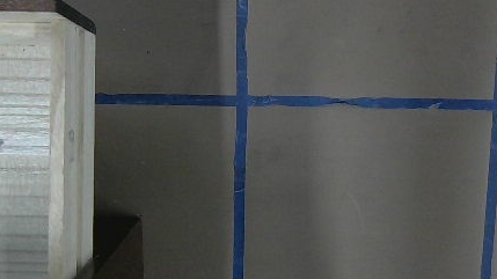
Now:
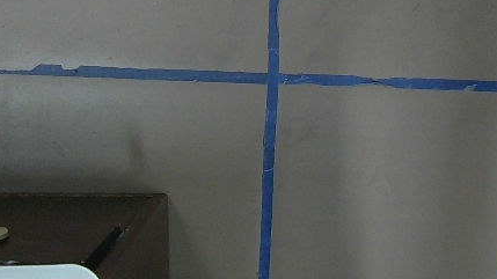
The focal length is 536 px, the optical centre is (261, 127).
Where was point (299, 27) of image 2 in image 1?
[266, 50]
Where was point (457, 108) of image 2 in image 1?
[422, 126]
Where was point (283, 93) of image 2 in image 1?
[252, 115]
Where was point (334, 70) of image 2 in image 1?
[302, 91]
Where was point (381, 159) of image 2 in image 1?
[351, 177]
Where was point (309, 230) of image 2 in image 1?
[282, 250]
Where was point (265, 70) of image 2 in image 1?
[234, 92]
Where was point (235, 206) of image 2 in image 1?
[208, 228]
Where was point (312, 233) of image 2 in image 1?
[284, 252]
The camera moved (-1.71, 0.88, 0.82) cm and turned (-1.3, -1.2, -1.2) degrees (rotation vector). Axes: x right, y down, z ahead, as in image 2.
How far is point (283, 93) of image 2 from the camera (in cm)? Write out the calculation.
Same point in image 1: (252, 115)
Lens distortion: small
Without the rotation = (252, 115) rotated by (1.3, 1.2, 1.2) degrees = (264, 103)
Disparity in x = 264 - 283 = -19 px
Pixels from centre = 264 - 261 = 3 px
Depth = (focal length * move right - pixels from centre * move ahead) / disparity = (536 * (-1.71) - 3 * 0.82) / (-19) = (-916.56 - 2.46) / (-19) = -919.02 / (-19) = 48.4 cm
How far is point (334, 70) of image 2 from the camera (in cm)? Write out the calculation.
Same point in image 1: (302, 91)
Lens distortion: small
Without the rotation = (302, 91) rotated by (1.3, 1.2, 1.2) degrees = (314, 80)
Disparity in x = 314 - 334 = -20 px
Pixels from centre = 314 - 261 = 53 px
Depth = (focal length * move right - pixels from centre * move ahead) / disparity = (536 * (-1.71) - 53 * 0.82) / (-20) = (-916.56 - 43.46) / (-20) = -960.02 / (-20) = 48.0 cm
